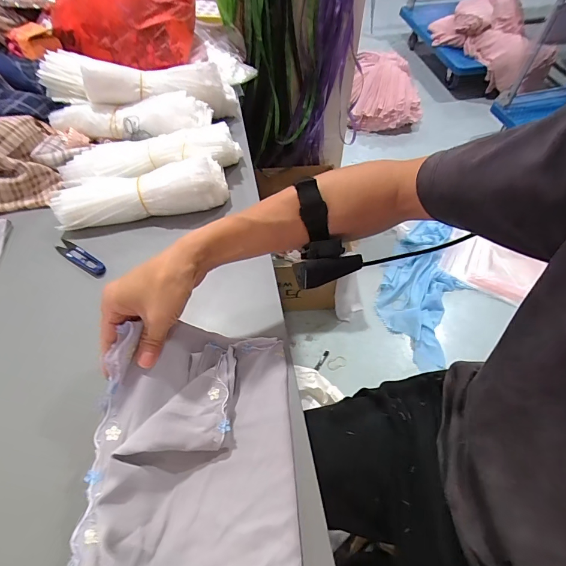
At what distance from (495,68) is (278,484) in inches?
100.26

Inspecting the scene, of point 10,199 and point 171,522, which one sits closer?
point 171,522

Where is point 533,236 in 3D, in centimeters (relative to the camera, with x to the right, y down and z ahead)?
(20.0, -3.7, 28.0)

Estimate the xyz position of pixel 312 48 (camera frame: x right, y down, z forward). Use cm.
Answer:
(8.2, -64.7, 96.7)

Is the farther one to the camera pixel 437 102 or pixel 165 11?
pixel 437 102

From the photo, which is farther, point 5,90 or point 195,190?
point 5,90

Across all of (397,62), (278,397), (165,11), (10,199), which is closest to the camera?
(278,397)

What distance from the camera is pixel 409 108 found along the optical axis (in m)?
1.853

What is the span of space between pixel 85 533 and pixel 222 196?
441mm

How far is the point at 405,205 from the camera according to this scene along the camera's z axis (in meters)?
0.350

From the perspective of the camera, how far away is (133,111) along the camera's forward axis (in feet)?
2.006

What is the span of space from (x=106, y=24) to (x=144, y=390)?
76.9cm

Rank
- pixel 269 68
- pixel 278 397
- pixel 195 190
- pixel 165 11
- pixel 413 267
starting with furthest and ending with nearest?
pixel 413 267 → pixel 269 68 → pixel 165 11 → pixel 195 190 → pixel 278 397

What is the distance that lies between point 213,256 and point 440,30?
265.4 centimetres

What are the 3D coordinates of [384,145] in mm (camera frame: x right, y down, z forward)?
(531, -716, 1827)

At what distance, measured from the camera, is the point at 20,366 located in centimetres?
48.6

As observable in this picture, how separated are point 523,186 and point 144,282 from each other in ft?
1.035

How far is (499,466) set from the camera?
31.9 centimetres

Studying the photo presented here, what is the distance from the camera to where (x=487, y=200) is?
28.2cm

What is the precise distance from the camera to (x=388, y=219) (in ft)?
1.209

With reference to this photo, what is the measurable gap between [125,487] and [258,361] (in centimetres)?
17.3

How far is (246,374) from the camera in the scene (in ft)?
1.319

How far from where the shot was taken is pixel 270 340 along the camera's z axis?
1.389 feet
